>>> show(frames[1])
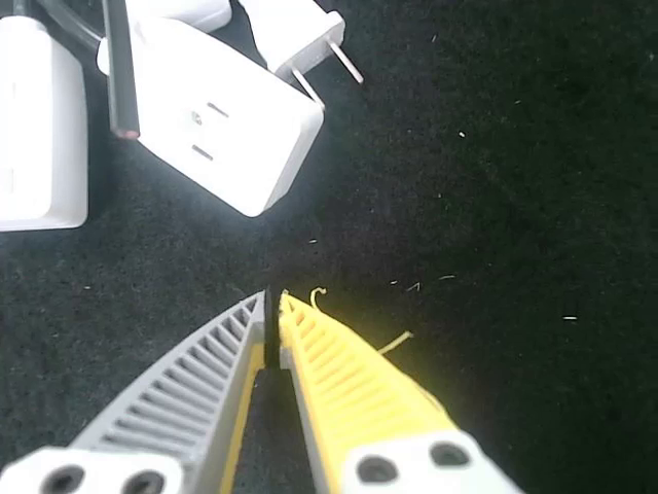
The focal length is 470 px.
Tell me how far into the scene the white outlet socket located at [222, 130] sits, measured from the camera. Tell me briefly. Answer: About 11.4cm from the camera.
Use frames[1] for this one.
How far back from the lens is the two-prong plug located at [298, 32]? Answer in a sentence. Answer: The camera is 12.1cm from the two-prong plug located at [298, 32].
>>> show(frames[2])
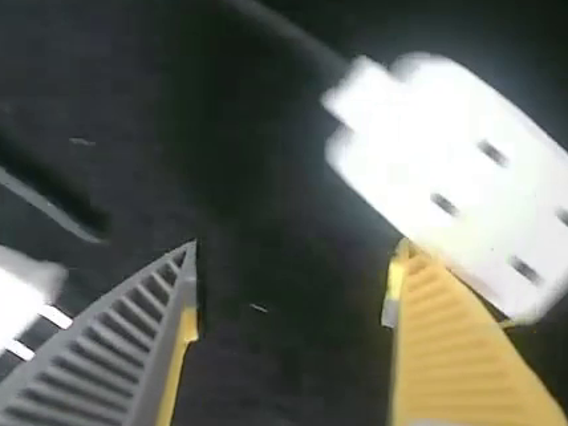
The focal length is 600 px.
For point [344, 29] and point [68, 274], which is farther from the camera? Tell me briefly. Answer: Looks like point [68, 274].
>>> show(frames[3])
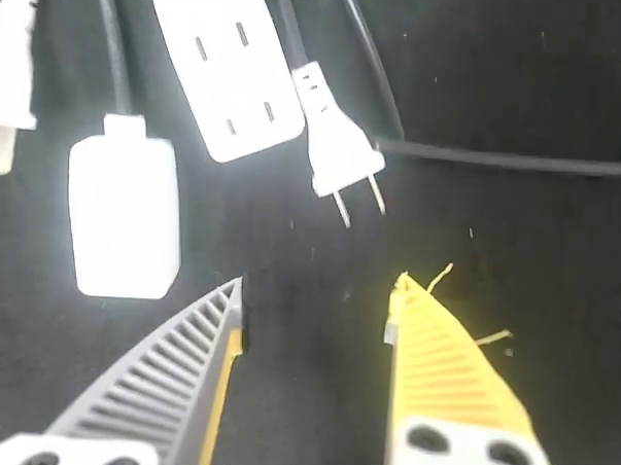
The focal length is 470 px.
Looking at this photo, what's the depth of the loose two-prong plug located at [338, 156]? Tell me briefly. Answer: Approximately 14.6cm.
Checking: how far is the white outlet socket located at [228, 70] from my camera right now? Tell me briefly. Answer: 13.2cm, roughly.
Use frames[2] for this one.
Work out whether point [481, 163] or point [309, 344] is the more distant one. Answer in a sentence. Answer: Point [309, 344] is the farther one.
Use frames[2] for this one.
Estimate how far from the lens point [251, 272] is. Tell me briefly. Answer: Close to 13.4cm.
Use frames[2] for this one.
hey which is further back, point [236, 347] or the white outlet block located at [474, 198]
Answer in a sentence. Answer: Point [236, 347] sits farther back.
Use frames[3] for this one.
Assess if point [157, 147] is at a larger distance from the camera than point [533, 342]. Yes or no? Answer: no
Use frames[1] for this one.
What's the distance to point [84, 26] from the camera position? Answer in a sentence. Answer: I'd estimate 13.3cm.
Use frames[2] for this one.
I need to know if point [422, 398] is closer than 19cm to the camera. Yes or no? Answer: yes
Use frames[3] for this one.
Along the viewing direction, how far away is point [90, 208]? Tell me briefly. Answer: About 13.7cm.
